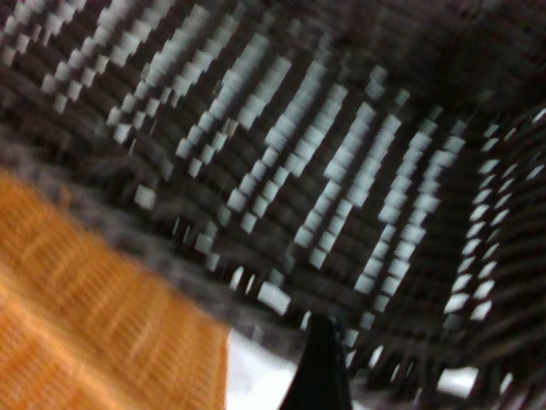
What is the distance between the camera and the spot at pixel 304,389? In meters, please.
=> around 0.094 m
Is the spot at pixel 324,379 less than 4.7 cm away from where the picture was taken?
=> no
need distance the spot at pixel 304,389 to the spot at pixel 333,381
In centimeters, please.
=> around 0.6 cm
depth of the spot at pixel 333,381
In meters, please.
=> around 0.096 m
